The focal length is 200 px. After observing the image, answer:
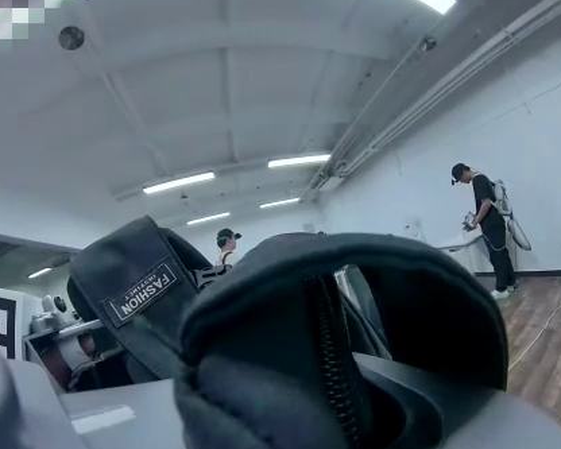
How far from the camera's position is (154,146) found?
3.53 metres

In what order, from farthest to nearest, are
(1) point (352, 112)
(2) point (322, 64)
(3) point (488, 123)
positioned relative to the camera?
1. (1) point (352, 112)
2. (2) point (322, 64)
3. (3) point (488, 123)

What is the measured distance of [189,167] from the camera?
4.58 m

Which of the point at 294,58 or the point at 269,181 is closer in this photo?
the point at 294,58

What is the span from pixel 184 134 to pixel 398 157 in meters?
4.08

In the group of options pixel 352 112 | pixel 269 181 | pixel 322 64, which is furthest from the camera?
pixel 269 181

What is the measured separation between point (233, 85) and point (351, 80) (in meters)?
1.99

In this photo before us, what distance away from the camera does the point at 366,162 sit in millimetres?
4685

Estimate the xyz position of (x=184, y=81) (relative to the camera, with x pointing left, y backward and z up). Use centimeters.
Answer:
(142.6, -257.5, 202.6)

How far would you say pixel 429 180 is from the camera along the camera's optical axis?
2999 millimetres

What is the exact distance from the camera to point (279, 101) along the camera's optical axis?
3428 mm

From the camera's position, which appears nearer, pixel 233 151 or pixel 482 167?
pixel 482 167

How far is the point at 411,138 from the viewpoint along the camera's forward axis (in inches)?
125.91

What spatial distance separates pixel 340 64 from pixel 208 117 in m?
2.35

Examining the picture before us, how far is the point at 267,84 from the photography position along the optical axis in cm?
299.0

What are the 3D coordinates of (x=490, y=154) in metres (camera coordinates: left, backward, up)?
(-2.799, -1.860, 1.069)

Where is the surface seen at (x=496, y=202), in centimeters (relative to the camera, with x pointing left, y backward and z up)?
(-241.5, -153.9, 31.7)

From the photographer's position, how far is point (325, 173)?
5339mm

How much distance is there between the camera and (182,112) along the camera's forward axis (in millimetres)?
3111

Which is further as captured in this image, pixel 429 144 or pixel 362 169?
pixel 362 169

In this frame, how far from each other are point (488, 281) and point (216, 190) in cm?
641.7

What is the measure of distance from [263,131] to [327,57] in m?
1.88

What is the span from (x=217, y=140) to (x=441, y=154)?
410.9 centimetres
